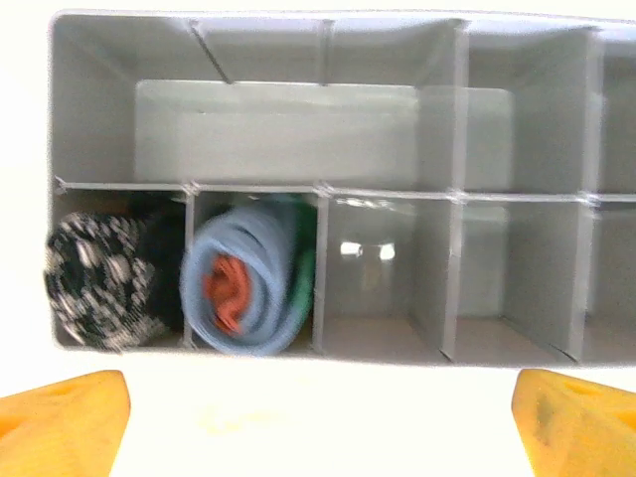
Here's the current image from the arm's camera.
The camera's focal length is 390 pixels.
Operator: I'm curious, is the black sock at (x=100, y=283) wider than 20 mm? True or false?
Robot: true
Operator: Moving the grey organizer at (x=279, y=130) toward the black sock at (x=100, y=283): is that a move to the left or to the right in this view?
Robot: left
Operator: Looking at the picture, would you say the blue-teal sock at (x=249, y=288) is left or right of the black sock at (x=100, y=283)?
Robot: right
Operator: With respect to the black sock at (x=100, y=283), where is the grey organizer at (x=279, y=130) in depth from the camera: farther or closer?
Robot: farther
